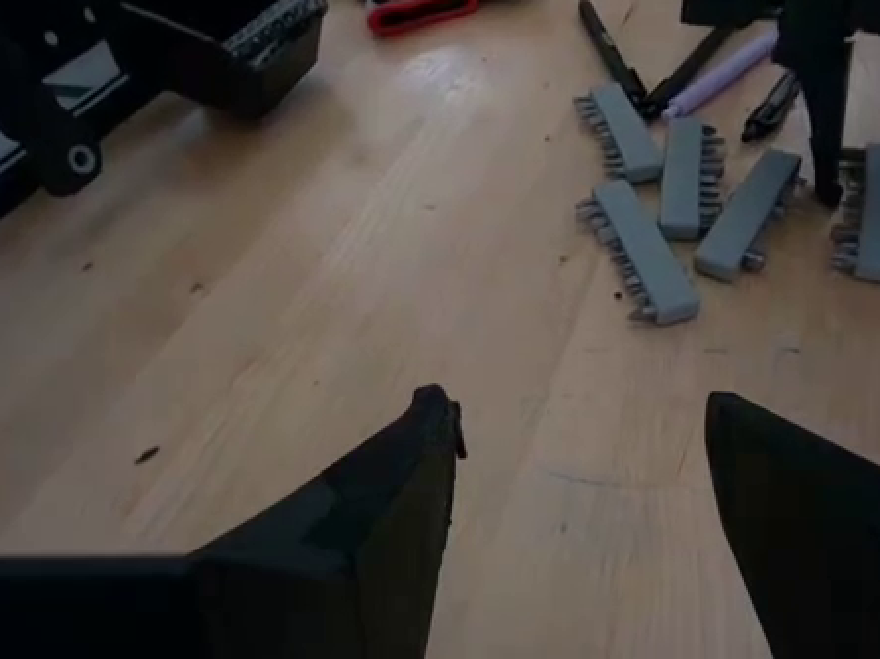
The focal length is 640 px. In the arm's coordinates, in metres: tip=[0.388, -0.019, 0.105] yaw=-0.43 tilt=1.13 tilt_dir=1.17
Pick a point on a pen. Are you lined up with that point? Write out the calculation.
Pen: pixel (683, 68)
Going straight down, the gripper lands at: (581, 628)
Gap right in the picture ≈ 0.078 m
Gap up in the picture ≈ 0.294 m
Picture right, in the arm's axes = (cos(yaw), sin(yaw)) = (cos(-0.43), sin(-0.43)) = (0.909, -0.417)
Picture up, in the arm's axes = (-sin(yaw), cos(yaw)) = (0.417, 0.909)
Move = gap right × picture right + gap up × picture up = 0.078 × (0.909, -0.417) + 0.294 × (0.417, 0.909) = (0.194, 0.235) m
New position = tip + move = (0.388, -0.019) + (0.194, 0.235) = (0.582, 0.216) m
Length of the move = √(0.194² + 0.235²) = 0.305 m
Lined up (within 0.02 m)? 0.305 ≥ 0.02, so no
